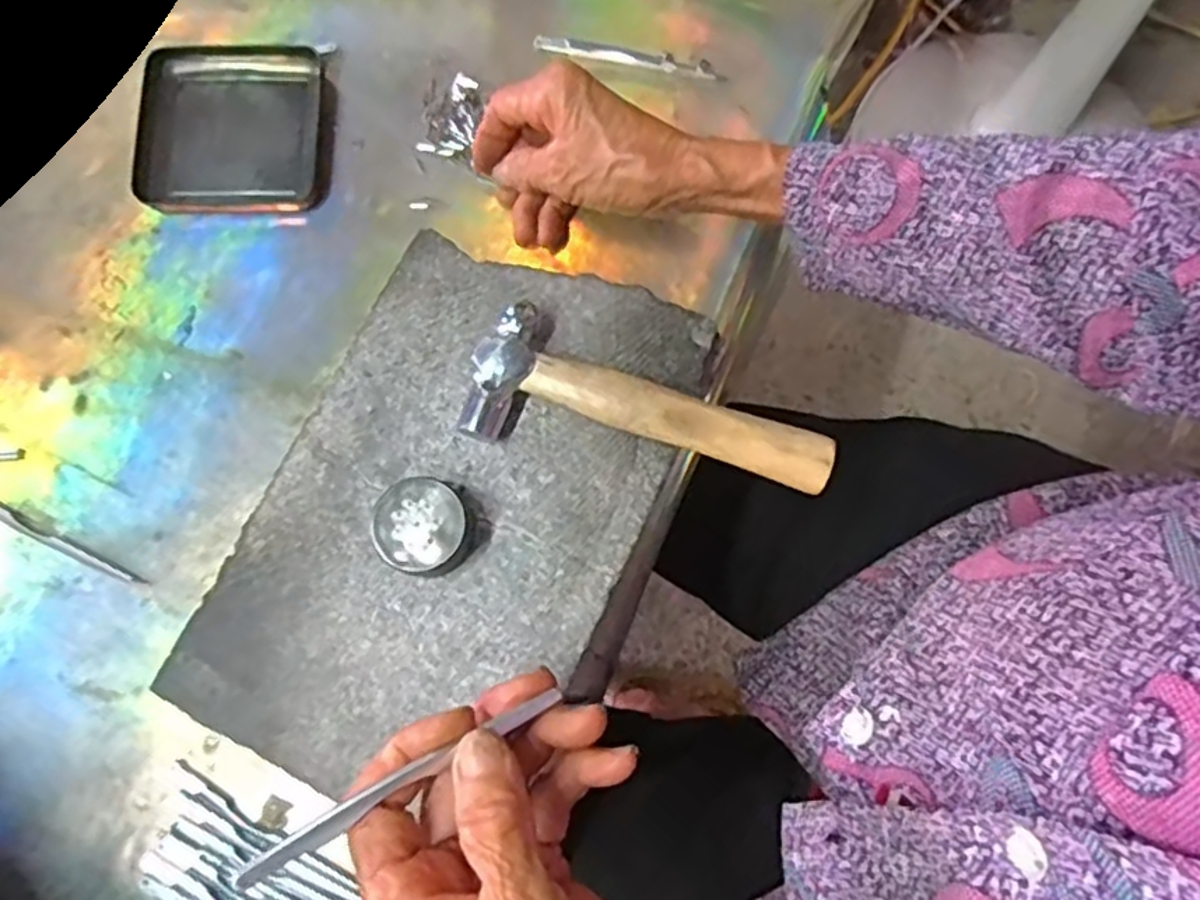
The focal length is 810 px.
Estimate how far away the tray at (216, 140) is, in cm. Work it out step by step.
Edges: (136, 129), (321, 129)
Physical size across the view: about 10.2 cm
Size in the image = 321 - 136 = 185 px
Distance from the camera = focal length * physical size / size in the image = 810 * 10.2 / 185 = 44.7 cm
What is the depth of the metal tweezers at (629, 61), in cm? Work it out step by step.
Edges: (533, 45), (724, 76)
Physical size across the view: about 11.0 cm
Size in the image = sqrt((724 - 533)^2 + (76 - 45)^2) = 193 px
Distance from the camera = focal length * physical size / size in the image = 810 * 11.0 / 193 = 46.2 cm
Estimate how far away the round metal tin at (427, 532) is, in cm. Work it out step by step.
Edges: (370, 525), (472, 525)
Physical size across the view: about 4.1 cm
Size in the image = 472 - 370 = 102 px
Distance from the camera = focal length * physical size / size in the image = 810 * 4.1 / 102 = 32.6 cm
